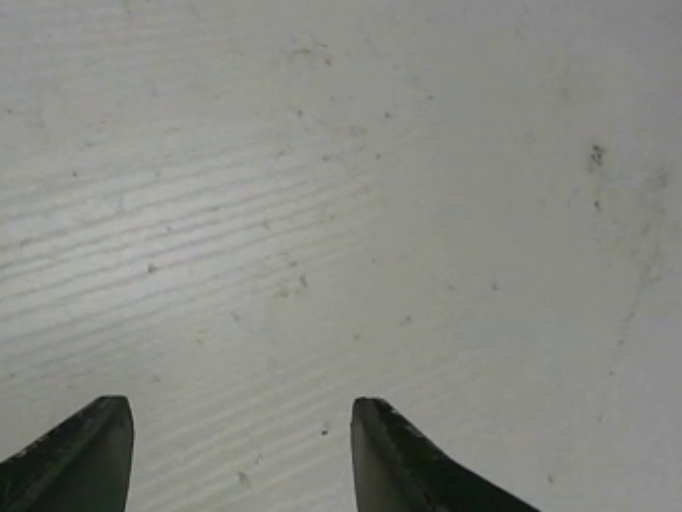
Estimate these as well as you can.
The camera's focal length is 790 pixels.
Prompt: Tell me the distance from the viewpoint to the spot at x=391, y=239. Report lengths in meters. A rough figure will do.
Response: around 0.24 m

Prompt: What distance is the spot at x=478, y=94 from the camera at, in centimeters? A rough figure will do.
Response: around 27 cm

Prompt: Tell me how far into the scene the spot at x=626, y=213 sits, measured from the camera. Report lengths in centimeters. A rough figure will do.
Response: around 30 cm

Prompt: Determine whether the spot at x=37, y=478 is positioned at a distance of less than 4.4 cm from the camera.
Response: no

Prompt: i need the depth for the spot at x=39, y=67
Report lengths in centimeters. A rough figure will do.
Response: around 20 cm

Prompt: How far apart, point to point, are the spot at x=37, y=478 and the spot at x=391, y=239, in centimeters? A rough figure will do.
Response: around 16 cm

